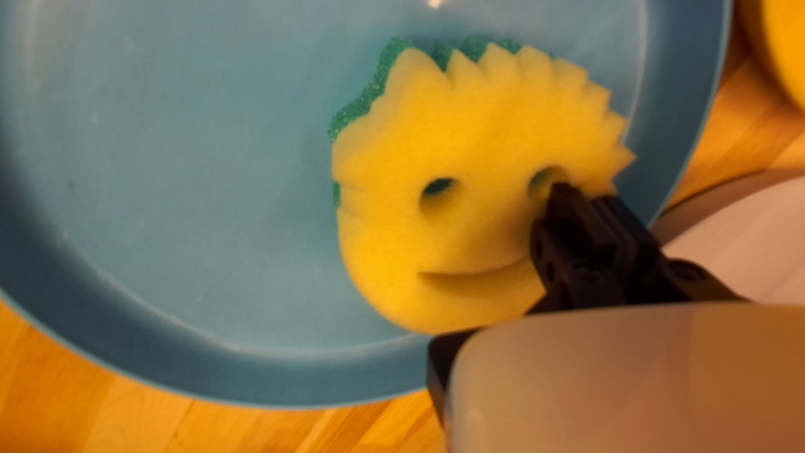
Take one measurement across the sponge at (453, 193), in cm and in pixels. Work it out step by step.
True span ≈ 9.7 cm
Edge pixels: (374, 308), (549, 56)
Span in pixels = √((549 − 374)² + (308 − 56)²) = 307 px
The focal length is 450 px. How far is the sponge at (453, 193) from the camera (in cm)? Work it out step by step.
Depth = focal length × true span ÷ span in pixels = 450 × 9.7 ÷ 307 = 14.2 cm
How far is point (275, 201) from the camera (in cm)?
16.5
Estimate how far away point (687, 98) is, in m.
0.170
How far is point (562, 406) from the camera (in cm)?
6.4
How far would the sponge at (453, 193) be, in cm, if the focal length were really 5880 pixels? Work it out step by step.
Depth = focal length × true span ÷ span in pixels = 5880 × 9.7 ÷ 307 = 185.8 cm
